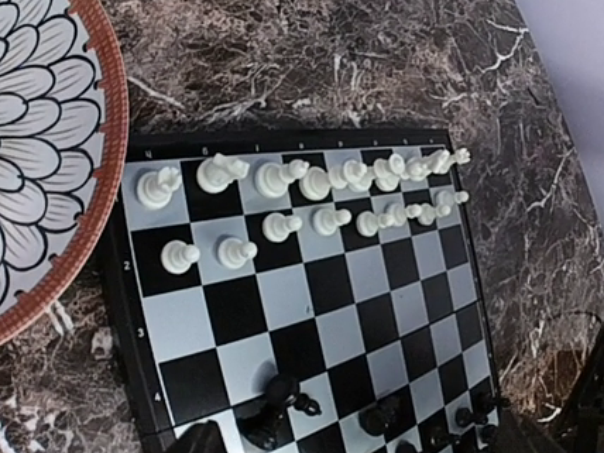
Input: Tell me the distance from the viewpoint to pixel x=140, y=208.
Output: 0.225m
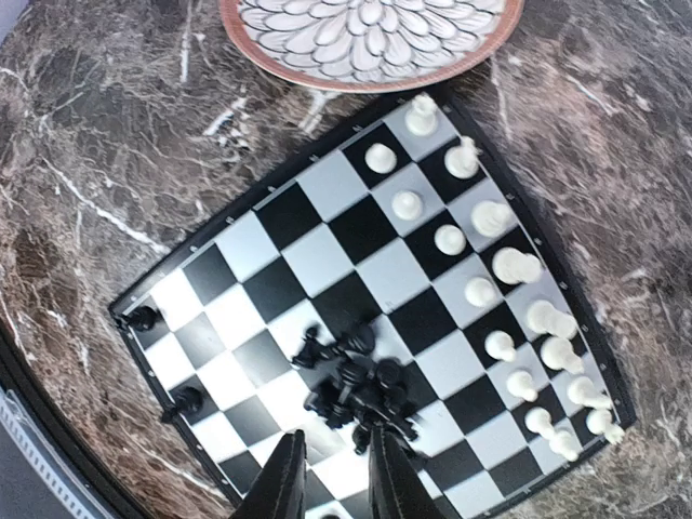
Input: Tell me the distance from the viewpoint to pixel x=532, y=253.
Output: 0.196m
